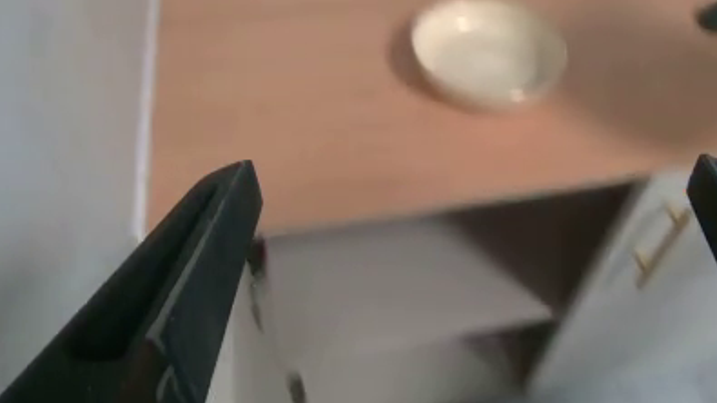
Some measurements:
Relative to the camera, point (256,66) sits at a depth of 548 mm.
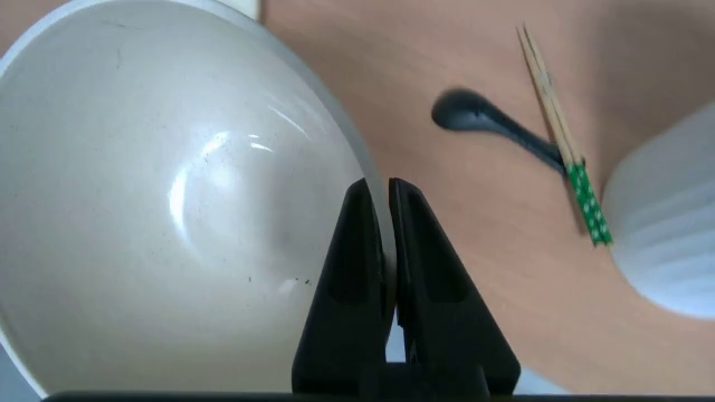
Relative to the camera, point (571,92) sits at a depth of 340 mm.
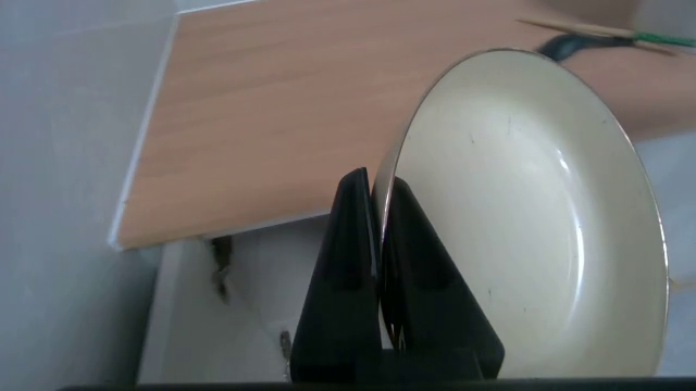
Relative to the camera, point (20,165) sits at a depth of 259 mm.
